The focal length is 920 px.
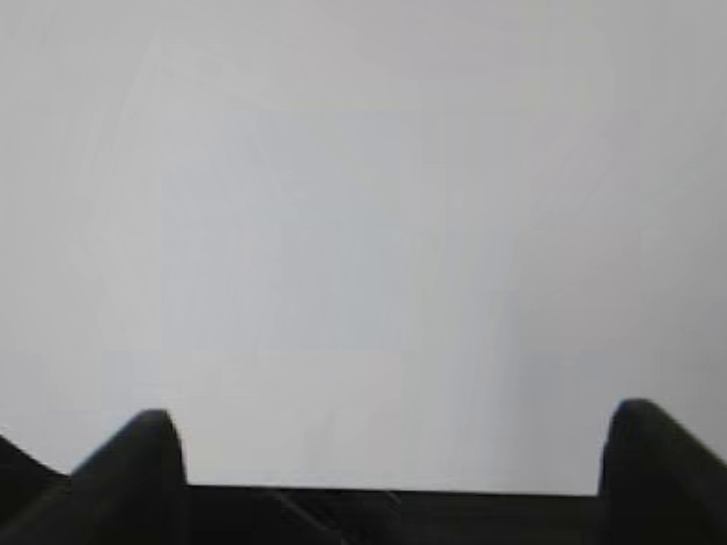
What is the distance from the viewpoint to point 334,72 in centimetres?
31.6

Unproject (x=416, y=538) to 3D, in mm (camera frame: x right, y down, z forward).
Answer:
(52, 260, 894)

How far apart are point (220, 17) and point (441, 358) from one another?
0.14 m

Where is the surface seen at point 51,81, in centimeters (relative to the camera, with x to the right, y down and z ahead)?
(-10.7, -6.5, 32.3)

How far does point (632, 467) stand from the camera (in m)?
0.10

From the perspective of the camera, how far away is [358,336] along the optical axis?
313mm

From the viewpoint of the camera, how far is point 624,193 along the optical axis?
1.009 feet

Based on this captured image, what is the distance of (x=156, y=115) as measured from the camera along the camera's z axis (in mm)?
320

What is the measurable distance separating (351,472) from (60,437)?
10.0 cm

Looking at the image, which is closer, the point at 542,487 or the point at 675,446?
the point at 675,446

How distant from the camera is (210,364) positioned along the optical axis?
1.040ft

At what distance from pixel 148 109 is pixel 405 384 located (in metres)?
0.13

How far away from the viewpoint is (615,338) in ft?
1.01

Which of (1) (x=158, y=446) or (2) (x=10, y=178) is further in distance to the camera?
(2) (x=10, y=178)

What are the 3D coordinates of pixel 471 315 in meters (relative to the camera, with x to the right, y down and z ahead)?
(0.037, 0.015, 0.311)

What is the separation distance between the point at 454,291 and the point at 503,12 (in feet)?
0.32

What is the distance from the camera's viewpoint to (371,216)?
12.36 inches

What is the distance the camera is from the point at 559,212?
309 millimetres

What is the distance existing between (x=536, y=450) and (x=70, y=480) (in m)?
0.23

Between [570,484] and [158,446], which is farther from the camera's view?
[570,484]

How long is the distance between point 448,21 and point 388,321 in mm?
104
